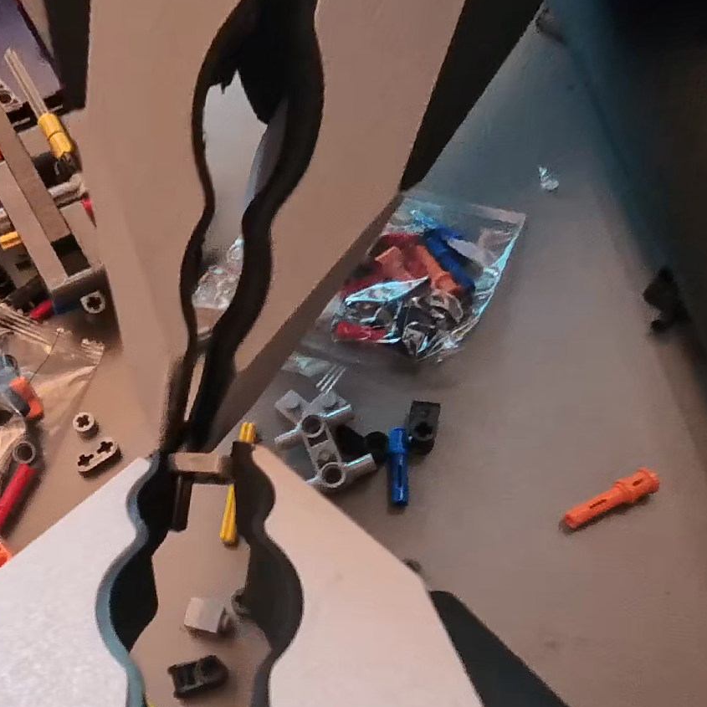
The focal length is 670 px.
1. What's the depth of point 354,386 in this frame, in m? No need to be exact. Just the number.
0.22
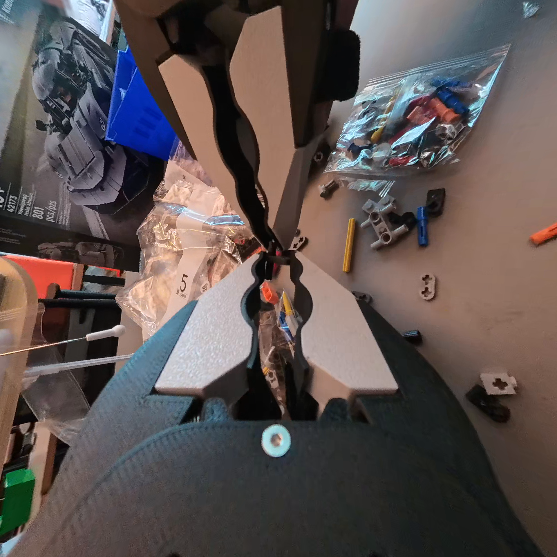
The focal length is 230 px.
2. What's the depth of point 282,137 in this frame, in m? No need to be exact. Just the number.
0.10
